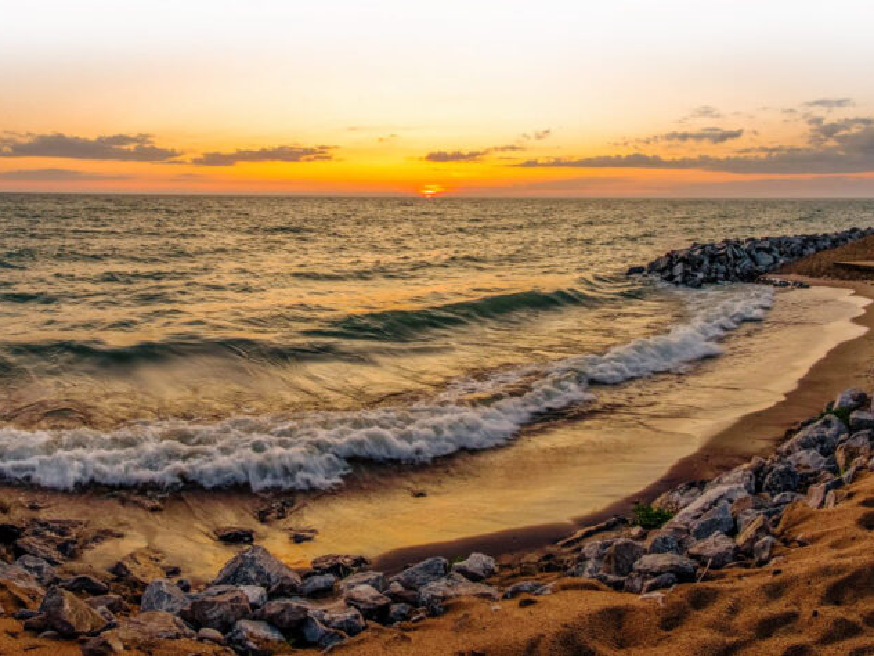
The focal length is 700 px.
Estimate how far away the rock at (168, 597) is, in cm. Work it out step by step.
Endpoints: (141, 598), (190, 598)
Actual span ~ 38.1 cm
Apparent span = 190 - 141 = 49 px
Depth = focal length * actual span / apparent span = 700 * 38.1 / 49 = 544.3 cm
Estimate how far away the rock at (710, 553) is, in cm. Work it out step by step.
Endpoints: (688, 551), (737, 551)
Actual span ~ 38.5 cm
Apparent span = 737 - 688 = 49 px
Depth = focal length * actual span / apparent span = 700 * 38.5 / 49 = 550.0 cm
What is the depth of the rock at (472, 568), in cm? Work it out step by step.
Endpoints: (452, 566), (497, 566)
Actual span ~ 40.6 cm
Apparent span = 497 - 452 = 45 px
Depth = focal length * actual span / apparent span = 700 * 40.6 / 45 = 631.6 cm
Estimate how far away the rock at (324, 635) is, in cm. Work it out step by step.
Endpoints: (304, 621), (344, 641)
Actual span ~ 31.1 cm
Apparent span = sqrt((344 - 304)**2 + (641 - 621)**2) = 45 px
Depth = focal length * actual span / apparent span = 700 * 31.1 / 45 = 483.8 cm
